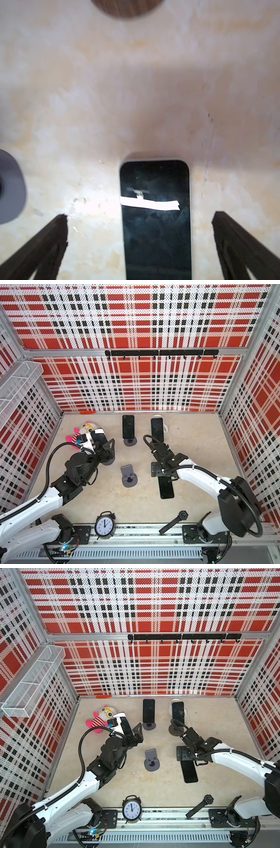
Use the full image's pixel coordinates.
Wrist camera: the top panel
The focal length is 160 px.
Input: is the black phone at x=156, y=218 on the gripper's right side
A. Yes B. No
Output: A. Yes
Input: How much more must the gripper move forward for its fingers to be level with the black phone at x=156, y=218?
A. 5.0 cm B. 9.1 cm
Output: A. 5.0 cm
